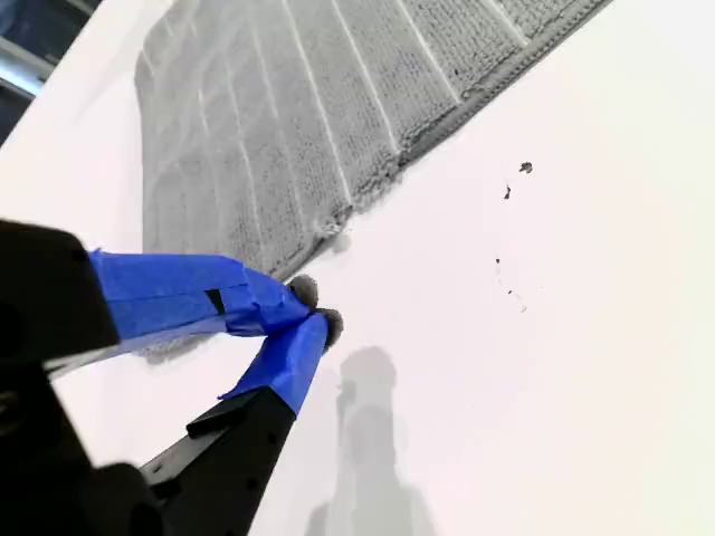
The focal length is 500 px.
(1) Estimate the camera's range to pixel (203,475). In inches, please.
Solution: 3.1 in.
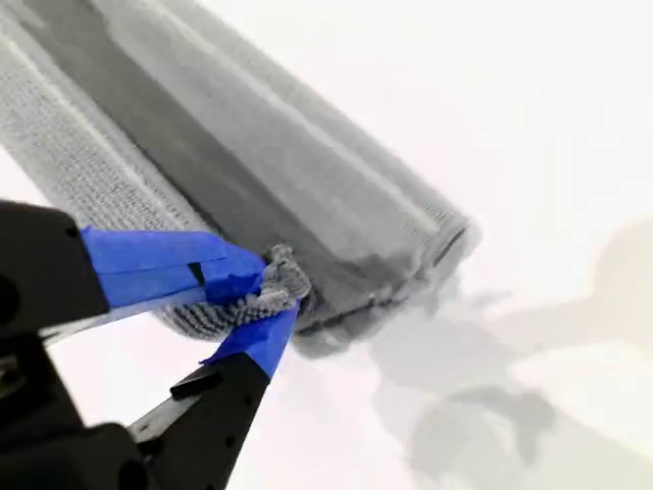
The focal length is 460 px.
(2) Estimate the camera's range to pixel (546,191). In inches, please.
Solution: 6.5 in.
